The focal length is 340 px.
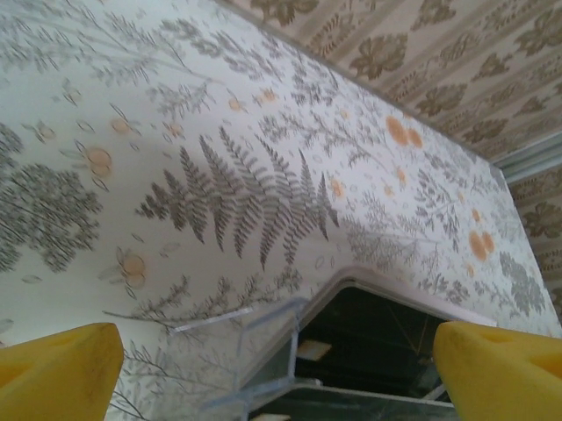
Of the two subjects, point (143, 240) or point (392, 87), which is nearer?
point (143, 240)

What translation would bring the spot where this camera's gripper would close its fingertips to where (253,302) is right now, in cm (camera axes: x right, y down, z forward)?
(-2.0, 2.0, 11.0)

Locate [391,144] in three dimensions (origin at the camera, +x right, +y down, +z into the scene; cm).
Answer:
(12.2, -7.6, 38.7)

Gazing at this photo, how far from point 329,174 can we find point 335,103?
90mm

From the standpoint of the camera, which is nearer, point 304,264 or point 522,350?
point 522,350

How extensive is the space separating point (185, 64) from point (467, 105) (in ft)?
1.424

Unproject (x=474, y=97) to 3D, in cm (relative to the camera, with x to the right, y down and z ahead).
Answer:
(27.4, -16.3, 48.7)

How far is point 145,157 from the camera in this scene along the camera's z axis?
0.637 ft

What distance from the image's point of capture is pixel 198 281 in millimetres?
187

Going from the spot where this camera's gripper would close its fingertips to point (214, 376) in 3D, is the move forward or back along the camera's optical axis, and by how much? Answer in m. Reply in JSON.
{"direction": "forward", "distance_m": 0.080}

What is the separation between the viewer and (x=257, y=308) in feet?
0.668

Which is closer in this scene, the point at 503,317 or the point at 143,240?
the point at 143,240

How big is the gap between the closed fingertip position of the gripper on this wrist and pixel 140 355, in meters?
0.098

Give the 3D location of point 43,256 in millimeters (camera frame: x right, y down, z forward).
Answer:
(-105, 20, 147)

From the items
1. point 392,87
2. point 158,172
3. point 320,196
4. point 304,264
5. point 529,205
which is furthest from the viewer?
point 529,205

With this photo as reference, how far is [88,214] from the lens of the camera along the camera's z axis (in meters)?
0.164

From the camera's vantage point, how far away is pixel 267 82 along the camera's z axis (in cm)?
28.8

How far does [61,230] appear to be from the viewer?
155 millimetres

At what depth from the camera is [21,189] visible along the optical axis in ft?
0.495

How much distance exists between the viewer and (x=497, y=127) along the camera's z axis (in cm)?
56.1

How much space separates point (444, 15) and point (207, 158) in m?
0.312

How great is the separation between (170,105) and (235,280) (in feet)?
0.388

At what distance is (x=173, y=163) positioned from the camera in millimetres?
204

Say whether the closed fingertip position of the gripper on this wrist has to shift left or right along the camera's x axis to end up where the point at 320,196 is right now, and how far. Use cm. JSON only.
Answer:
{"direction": "right", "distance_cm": 2.7}

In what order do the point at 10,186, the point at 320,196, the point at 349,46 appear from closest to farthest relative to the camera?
the point at 10,186 → the point at 320,196 → the point at 349,46

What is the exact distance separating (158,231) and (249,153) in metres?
0.092

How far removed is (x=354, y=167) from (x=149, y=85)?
0.623 ft
